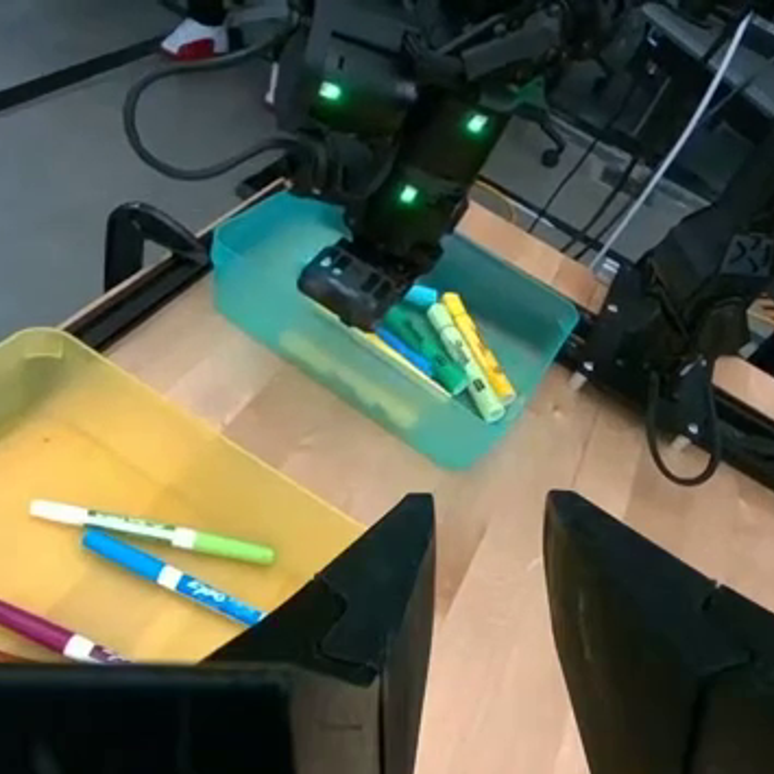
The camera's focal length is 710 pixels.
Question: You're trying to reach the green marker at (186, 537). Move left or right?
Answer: The green marker at (186, 537)? left.

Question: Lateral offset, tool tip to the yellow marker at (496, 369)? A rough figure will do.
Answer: Should be 6 cm to the right.

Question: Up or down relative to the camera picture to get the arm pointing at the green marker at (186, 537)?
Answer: Camera frame says down.

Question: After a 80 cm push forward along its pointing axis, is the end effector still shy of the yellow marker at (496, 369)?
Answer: no

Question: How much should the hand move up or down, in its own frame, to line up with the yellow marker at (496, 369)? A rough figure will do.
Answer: The gripper should go 11 cm down.

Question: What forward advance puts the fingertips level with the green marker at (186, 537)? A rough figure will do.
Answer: 26 cm or so.

